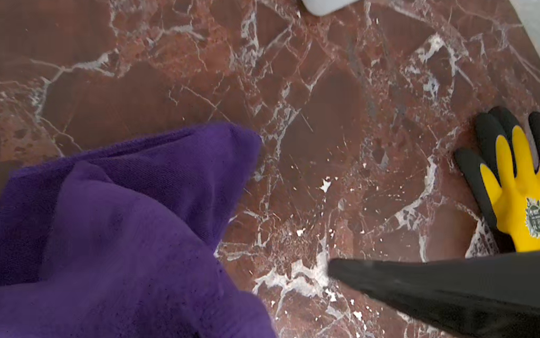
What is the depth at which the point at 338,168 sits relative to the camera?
0.358 metres

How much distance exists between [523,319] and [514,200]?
333mm

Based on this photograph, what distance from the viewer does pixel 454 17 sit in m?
0.475

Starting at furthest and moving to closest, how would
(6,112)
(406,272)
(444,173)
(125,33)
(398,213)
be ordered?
(444,173) → (398,213) → (125,33) → (6,112) → (406,272)

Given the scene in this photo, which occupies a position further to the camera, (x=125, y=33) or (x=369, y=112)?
(x=369, y=112)

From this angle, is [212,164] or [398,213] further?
[398,213]

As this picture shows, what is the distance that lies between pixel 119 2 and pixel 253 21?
0.412 ft

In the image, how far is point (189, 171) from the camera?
10.83 inches

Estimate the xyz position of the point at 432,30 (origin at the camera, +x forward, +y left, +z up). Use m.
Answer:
(0.453, -0.192, 0.157)

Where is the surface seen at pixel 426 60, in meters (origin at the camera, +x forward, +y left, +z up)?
(0.439, -0.179, 0.120)

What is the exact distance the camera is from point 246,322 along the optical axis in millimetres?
88

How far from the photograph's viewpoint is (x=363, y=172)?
371 mm

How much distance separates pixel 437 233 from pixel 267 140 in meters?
0.206

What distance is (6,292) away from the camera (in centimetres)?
19.9

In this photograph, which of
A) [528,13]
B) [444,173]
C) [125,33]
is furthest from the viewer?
[528,13]

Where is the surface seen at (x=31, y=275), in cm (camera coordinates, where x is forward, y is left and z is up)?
(22.4, 16.1, -6.7)

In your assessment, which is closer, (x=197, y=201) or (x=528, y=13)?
(x=197, y=201)

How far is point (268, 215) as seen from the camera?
12.47 inches

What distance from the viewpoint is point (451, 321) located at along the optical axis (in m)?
0.159

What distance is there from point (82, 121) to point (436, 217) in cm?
35.8

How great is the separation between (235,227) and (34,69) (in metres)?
0.197

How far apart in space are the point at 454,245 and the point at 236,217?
245 mm

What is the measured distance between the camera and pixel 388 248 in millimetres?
369
